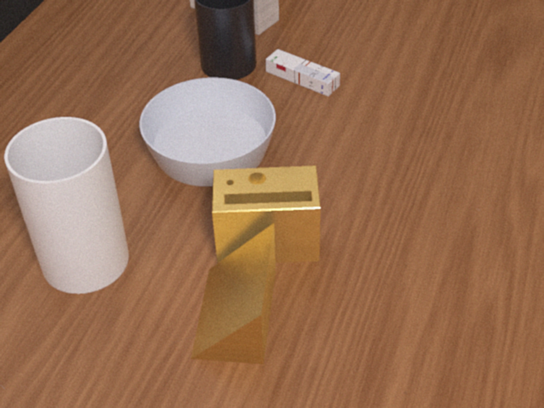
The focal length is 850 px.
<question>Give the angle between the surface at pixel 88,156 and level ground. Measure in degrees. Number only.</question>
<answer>90</answer>
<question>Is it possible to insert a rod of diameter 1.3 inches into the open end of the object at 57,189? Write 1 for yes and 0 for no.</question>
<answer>1</answer>
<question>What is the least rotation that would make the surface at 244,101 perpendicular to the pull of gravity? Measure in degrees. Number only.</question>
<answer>74</answer>
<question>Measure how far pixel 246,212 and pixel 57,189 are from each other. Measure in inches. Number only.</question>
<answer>5.8</answer>
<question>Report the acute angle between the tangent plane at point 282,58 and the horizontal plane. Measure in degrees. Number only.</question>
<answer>0</answer>
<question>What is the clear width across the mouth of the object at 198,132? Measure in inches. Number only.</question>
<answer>4.8</answer>
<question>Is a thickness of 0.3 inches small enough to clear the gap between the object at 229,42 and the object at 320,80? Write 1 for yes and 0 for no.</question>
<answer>1</answer>
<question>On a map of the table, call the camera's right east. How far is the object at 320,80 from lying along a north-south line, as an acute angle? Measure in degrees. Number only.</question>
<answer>54</answer>
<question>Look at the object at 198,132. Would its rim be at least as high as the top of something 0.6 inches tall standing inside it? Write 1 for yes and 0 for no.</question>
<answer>1</answer>
